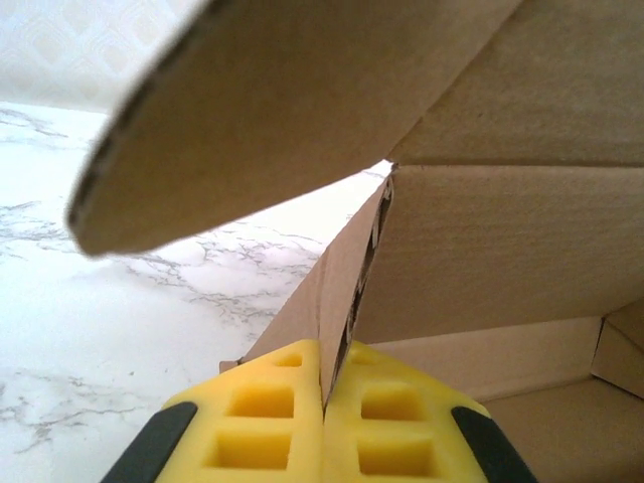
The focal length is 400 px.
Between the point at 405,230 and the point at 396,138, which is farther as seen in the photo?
the point at 405,230

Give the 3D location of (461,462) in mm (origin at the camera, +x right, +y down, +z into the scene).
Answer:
(18, 29, 50)

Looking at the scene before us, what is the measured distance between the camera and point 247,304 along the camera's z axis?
0.276 meters

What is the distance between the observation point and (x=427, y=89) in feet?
0.185

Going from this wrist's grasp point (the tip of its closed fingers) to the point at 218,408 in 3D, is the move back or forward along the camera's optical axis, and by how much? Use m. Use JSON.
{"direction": "back", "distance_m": 0.033}

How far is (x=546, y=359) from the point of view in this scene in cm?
23.7

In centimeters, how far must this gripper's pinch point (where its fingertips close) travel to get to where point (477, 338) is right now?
14.8

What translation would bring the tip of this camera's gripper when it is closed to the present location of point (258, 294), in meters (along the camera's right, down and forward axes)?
(-0.046, 0.010, 0.191)

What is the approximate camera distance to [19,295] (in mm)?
240

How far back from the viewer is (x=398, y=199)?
0.246ft

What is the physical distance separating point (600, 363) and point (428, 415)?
0.843 feet

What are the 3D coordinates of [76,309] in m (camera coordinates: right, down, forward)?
(-0.151, 0.043, 0.242)

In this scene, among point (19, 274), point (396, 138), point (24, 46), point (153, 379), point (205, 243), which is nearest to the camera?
point (396, 138)

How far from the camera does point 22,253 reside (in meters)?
0.265

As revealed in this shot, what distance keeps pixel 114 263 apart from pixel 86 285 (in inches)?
0.99

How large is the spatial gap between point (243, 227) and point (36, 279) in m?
0.150

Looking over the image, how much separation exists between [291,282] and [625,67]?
0.256 metres

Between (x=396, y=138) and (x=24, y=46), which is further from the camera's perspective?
(x=24, y=46)

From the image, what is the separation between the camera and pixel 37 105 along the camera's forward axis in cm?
43.0

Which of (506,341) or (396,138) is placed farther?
(506,341)

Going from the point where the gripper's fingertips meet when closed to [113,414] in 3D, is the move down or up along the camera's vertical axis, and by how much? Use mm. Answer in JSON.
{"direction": "down", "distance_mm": 60}

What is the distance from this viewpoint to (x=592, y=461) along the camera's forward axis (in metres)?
0.207

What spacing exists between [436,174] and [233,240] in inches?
10.59

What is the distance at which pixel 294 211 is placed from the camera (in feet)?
1.228

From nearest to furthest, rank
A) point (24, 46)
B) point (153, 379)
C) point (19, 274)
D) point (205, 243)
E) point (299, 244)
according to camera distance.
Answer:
point (153, 379) → point (19, 274) → point (205, 243) → point (299, 244) → point (24, 46)

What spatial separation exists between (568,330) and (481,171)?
8.48 inches

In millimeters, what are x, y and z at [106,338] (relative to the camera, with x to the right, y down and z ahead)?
(-127, 59, 232)
